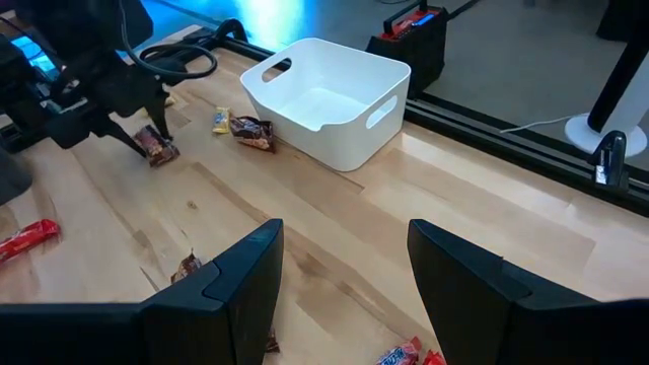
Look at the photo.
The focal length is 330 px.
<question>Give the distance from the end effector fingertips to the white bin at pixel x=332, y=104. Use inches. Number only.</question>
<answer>16.0</answer>
